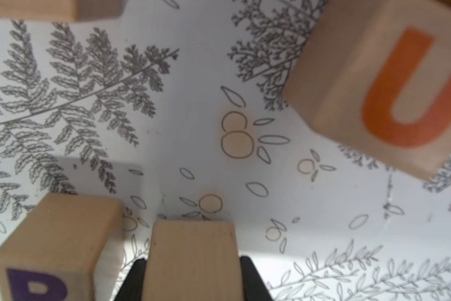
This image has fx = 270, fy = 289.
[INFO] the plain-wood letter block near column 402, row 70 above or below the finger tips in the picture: above
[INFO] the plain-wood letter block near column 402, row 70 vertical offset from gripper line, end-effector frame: up by 72 mm
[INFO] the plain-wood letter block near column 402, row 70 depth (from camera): 52 mm
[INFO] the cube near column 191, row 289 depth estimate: 77 mm
